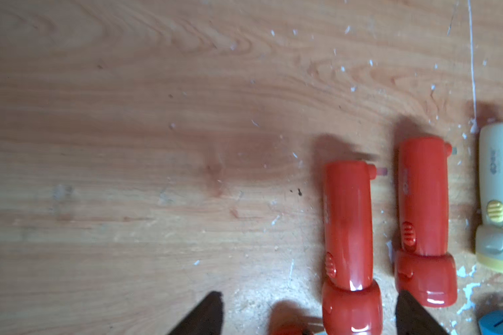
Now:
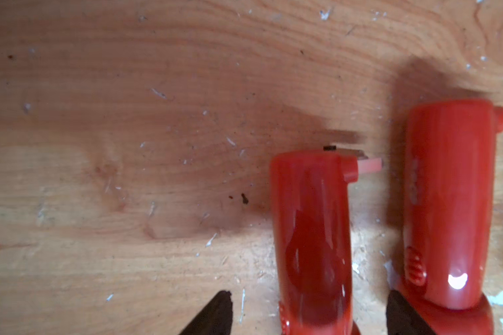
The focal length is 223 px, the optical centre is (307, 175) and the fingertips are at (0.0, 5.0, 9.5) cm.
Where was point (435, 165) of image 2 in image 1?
[417, 171]
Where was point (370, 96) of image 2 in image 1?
[376, 134]
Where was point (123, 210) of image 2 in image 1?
[219, 196]
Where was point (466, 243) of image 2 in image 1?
[436, 216]
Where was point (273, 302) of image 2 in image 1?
[312, 269]
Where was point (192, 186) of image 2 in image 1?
[267, 182]
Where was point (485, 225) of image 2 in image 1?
[446, 208]
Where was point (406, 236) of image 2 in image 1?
[402, 217]
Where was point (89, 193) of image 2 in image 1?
[199, 183]
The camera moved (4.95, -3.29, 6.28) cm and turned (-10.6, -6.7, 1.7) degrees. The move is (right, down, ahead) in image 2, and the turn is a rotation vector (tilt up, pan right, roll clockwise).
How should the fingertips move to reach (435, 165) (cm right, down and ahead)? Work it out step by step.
Same point in image 1: (417, 171)
Lens distortion: small
Corrected for the turn = (417, 171) rotated by (10.6, 6.7, -1.7) degrees = (454, 123)
Disparity in y = 123 − 165 = -42 px
Pixels from centre = 123 − 175 = -52 px
Depth = (focal length × move down − pixels from centre × move ahead) / disparity = (223 × (-3.29) − (-52) × 6.28) / (-42) = (-733.67 − (-326.56)) / (-42) = -407.11 / (-42) = 9.7 cm
Right of the camera = (x − centre x) × depth / focal length = (435 − 307) × 9.7 / 223 = 5.6 cm
Down from the camera = (y − centre y) × depth / focal length = (165 − 175) × 9.7 / 223 = -0.4 cm
Offset = (right, down, depth) − fingertips = (5.6, -0.4, 9.7) − (0.0, 5.0, 9.5) = (5.6, -5.4, 0.2) cm
Between the fingers? no
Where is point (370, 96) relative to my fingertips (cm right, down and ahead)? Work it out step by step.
Same point in image 1: (376, 134)
Lens distortion: small
Corrected for the turn = (376, 134) rotated by (10.6, 6.7, -1.7) degrees = (409, 84)
Disparity in x = 409 − 370 = 39 px
Pixels from centre = 409 − 307 = 102 px
Depth = (focal length × move right − pixels from centre × move ahead) / disparity = (223 × 4.95 − 102 × 6.28) / 39 = (1103.85 − 640.56) / 39 = 463.29 / 39 = 11.9 cm
Right of the camera ≈ 3.3 cm
Down from the camera ≈ -3.9 cm
Offset = (right, down, depth) − fingertips = (3.3, -3.9, 11.9) − (0.0, 5.0, 9.5) = (3.3, -8.9, 2.4) cm
Between the fingers? no
